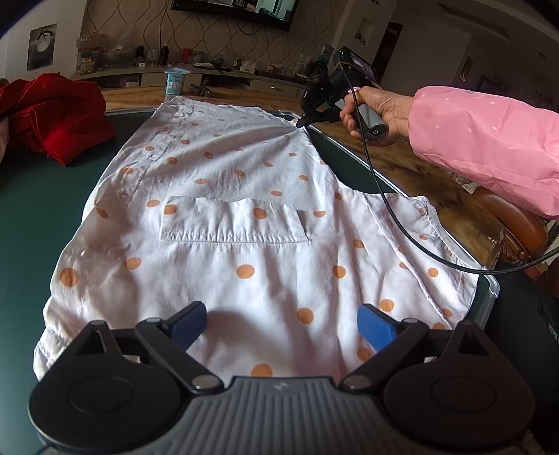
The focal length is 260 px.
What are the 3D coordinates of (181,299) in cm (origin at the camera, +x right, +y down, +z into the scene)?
(-6.6, 3.6, 15.5)

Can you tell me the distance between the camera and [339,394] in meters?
0.053

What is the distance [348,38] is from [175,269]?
3.162 m

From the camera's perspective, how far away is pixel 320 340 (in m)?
0.164

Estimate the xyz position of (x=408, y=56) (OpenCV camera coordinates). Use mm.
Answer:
(1970, -2947, 2993)

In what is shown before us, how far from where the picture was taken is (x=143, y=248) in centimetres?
17.4

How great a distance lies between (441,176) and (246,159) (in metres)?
0.708

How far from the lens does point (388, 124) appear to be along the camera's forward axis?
0.317 meters

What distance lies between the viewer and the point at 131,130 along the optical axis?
31.8cm

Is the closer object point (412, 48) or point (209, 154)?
point (209, 154)

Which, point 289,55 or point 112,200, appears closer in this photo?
point 112,200

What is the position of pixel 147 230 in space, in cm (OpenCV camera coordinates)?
(-10.9, -1.0, 18.8)

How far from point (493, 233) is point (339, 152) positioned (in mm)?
485

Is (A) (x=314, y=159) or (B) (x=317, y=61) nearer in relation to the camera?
(A) (x=314, y=159)

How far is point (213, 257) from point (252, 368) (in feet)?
0.284

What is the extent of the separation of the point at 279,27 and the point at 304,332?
2547 millimetres

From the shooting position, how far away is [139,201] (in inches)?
8.23

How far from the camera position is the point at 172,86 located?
0.541 meters

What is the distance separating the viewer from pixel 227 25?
1625 mm

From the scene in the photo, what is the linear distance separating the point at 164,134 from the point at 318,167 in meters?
0.227

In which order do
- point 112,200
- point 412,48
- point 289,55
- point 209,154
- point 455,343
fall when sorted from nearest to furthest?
point 455,343
point 112,200
point 209,154
point 289,55
point 412,48

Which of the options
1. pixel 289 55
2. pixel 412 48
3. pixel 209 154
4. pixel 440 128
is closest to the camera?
pixel 440 128

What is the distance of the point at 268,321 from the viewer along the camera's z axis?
159 mm
